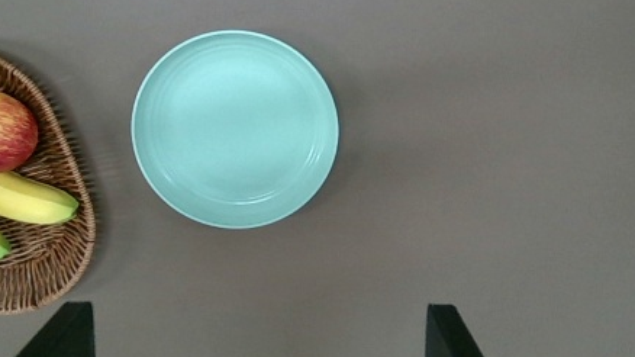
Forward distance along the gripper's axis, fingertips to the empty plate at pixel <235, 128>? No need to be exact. 393mm
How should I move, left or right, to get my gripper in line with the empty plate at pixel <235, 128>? left
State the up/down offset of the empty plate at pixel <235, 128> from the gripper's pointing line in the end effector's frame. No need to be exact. up 3mm
